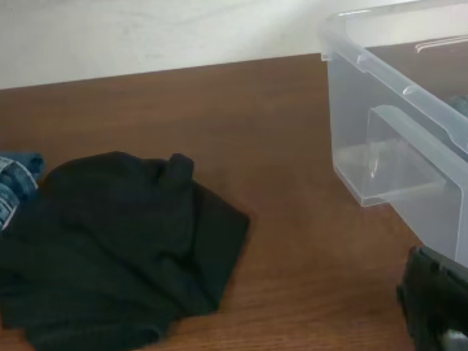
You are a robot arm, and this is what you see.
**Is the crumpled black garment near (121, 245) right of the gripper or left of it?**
left

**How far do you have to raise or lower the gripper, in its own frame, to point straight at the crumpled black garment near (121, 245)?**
down by 13.5cm

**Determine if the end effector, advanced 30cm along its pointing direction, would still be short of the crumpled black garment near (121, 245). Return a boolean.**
false

